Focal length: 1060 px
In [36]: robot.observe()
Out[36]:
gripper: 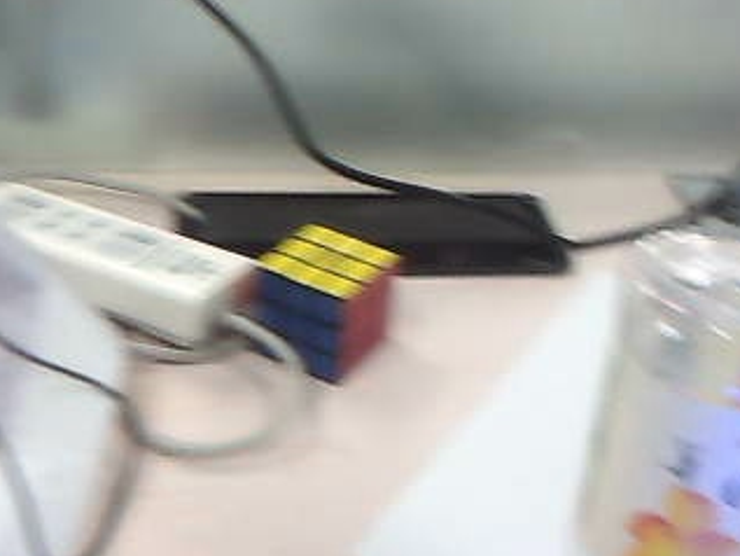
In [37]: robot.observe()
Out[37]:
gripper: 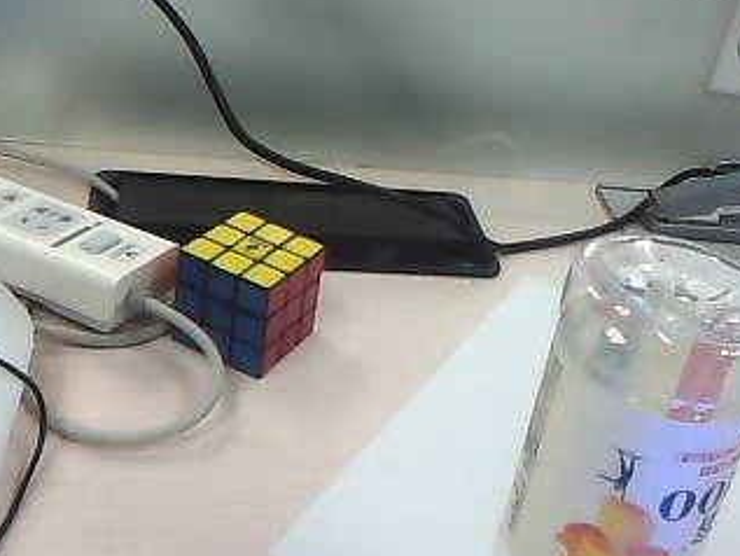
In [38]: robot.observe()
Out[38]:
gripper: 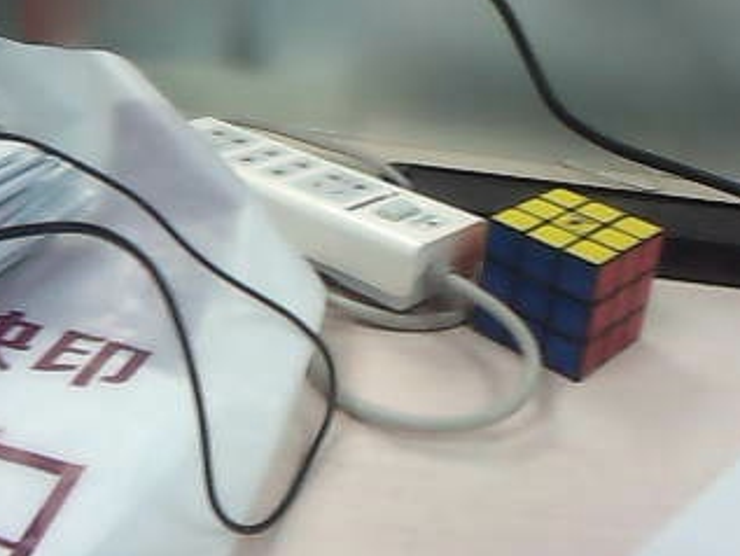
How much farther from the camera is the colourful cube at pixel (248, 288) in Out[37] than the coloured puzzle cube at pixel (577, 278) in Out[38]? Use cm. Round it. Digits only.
9

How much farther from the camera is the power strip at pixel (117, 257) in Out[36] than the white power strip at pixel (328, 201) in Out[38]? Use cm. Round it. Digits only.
9

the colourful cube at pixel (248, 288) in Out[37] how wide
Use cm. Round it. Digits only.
7

